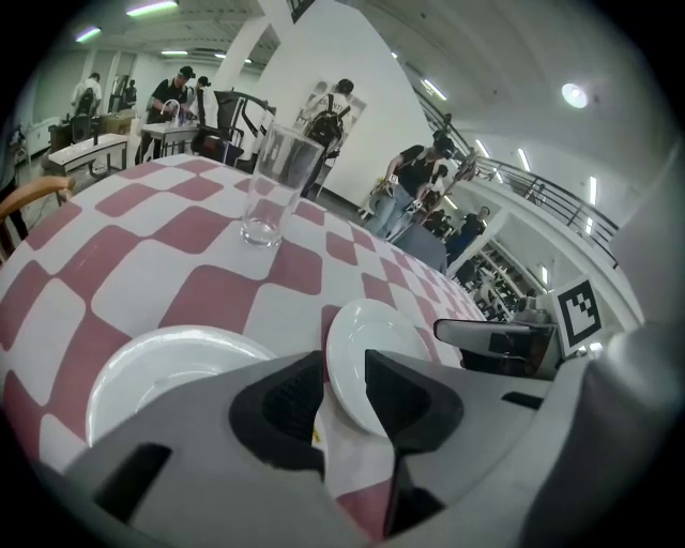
Guess how far the spot at (243, 238) is from the lens.
0.18 m
Out of the spot at (474, 207) and the spot at (246, 246), which is closer in?
The spot at (246, 246)
Could you estimate how far the spot at (460, 187) is from the camera?
4.10 m
In this picture, how far from the camera is the spot at (321, 199)?
2.84 m
checking depth order, the spot at (396, 136) or the spot at (353, 377) nearer the camera?
The spot at (353, 377)
Say how far the spot at (243, 238) is from the spot at (396, 136).
3.79 m
